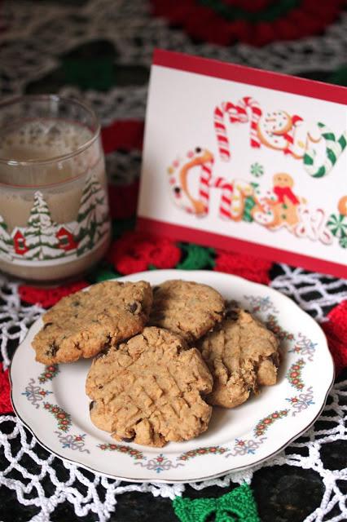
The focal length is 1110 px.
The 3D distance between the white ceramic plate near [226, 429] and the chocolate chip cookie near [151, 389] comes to 48 mm.
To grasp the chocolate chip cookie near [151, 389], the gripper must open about 65 mm.
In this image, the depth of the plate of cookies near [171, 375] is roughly 581 mm.
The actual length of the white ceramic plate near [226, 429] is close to 167 mm.
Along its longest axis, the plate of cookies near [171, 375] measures 173 mm.
